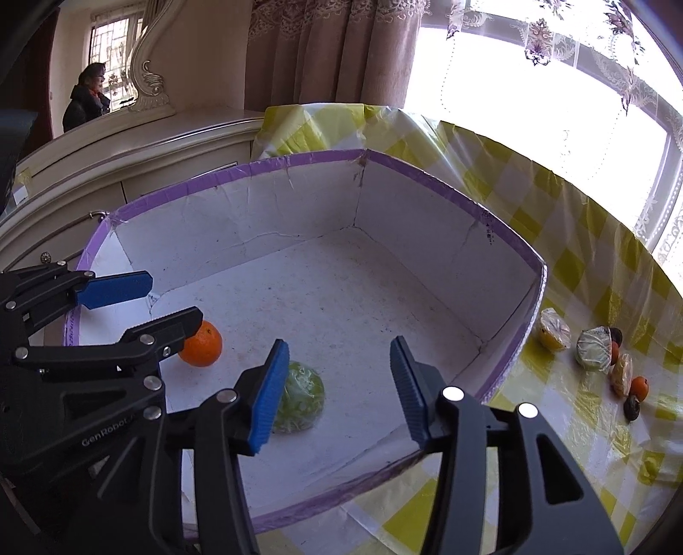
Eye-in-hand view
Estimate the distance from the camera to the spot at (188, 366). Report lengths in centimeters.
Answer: 19.8 cm
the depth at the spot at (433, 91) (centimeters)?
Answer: 45.0 cm
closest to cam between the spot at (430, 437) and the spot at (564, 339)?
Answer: The spot at (430, 437)
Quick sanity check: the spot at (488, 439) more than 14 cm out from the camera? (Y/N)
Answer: N
